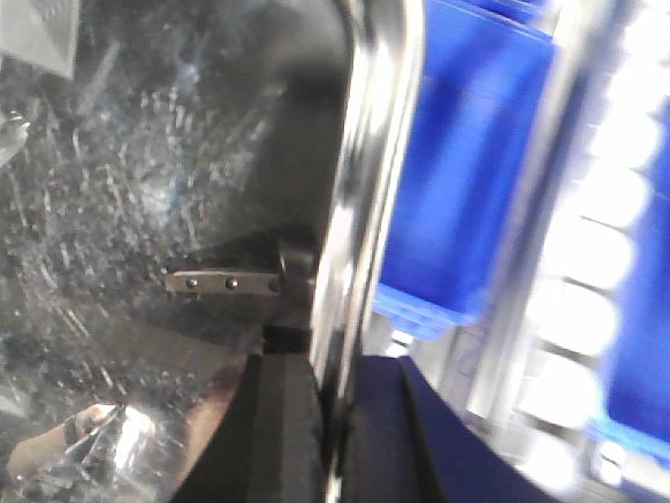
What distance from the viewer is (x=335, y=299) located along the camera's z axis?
12.0 centimetres

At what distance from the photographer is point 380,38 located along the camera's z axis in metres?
0.121

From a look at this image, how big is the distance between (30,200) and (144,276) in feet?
0.128

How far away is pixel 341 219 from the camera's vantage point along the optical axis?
13.1 cm

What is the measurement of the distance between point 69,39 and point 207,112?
1.58 inches

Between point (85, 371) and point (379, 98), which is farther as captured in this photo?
point (85, 371)

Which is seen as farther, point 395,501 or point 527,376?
point 527,376

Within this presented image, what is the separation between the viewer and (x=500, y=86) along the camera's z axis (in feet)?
1.937

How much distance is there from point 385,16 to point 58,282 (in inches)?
4.60

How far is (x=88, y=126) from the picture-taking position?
15.2 cm

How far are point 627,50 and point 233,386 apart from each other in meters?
0.353

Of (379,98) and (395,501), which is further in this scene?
(379,98)

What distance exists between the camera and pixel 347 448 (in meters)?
0.089

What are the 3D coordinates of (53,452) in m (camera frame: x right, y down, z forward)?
(-0.085, 0.061, 0.173)

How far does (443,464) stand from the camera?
0.077 meters

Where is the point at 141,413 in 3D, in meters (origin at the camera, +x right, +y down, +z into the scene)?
(-0.057, 0.048, 0.168)

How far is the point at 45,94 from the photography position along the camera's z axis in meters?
0.152

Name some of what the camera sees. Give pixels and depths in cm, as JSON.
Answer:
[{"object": "silver tray", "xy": [131, 214], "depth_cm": 15.6}]
